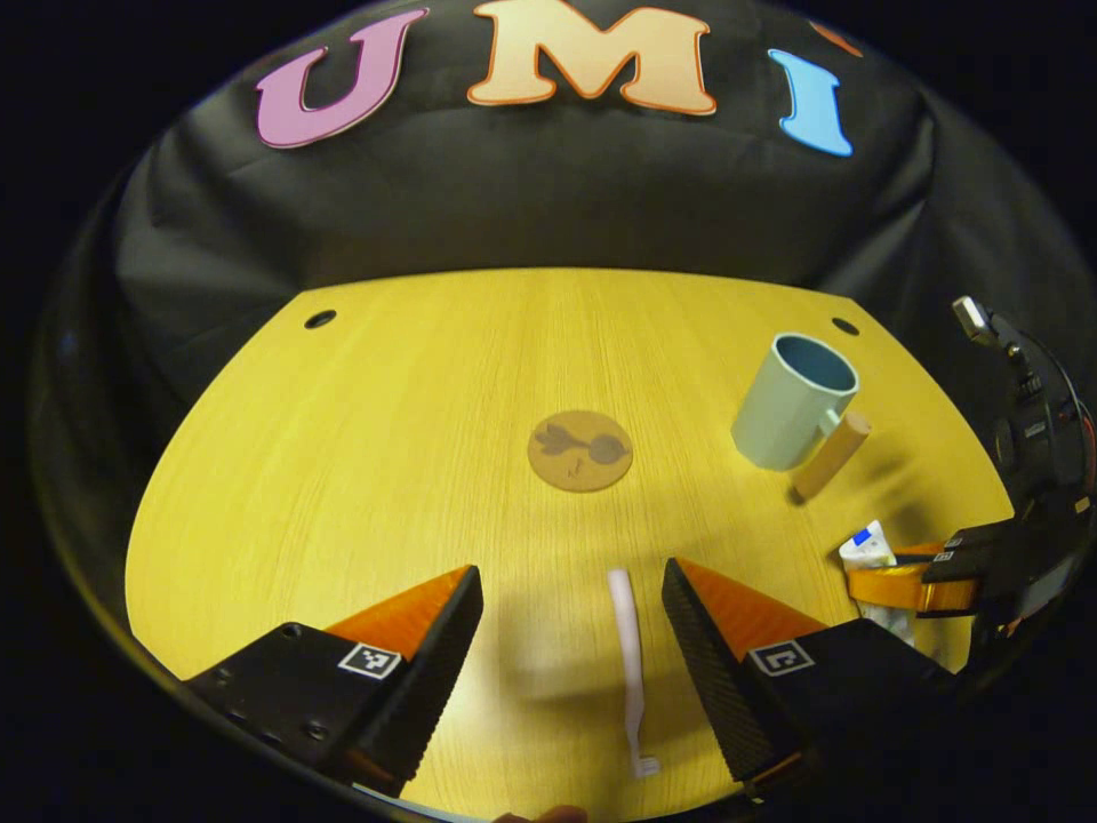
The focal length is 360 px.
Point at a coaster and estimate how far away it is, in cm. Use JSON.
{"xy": [579, 447], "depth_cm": 27.4}
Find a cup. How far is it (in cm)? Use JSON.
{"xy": [803, 390], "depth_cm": 19.6}
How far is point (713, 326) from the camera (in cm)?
42.6
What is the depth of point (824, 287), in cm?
56.3
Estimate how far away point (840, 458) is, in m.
0.18
